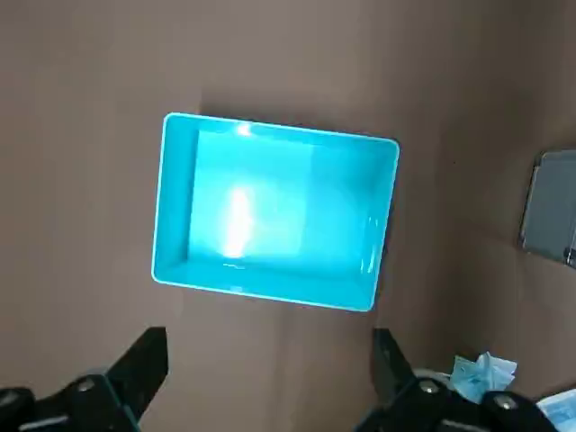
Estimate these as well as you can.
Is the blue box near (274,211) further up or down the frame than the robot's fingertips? Up.
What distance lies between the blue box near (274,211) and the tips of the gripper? 16.8 inches.
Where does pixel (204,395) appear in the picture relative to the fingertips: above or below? Below.
